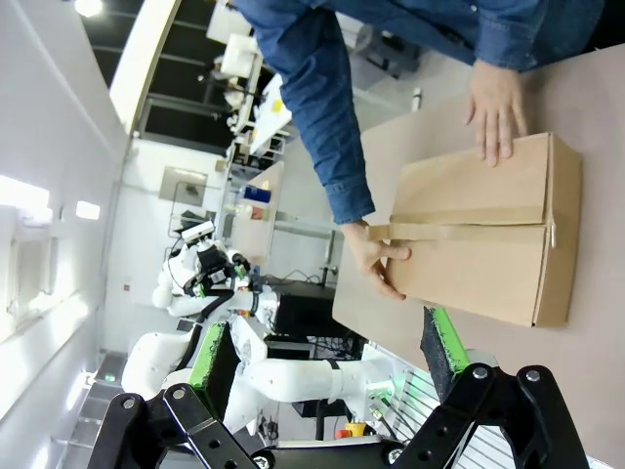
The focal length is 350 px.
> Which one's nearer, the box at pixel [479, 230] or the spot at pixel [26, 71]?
the box at pixel [479, 230]
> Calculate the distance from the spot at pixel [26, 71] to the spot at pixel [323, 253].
approx. 267.3 cm
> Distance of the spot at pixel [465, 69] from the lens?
approx. 176.0 cm
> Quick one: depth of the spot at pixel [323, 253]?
approx. 300.1 cm
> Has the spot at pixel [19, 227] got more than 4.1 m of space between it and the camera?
no
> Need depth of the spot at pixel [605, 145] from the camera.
approx. 37.7 cm
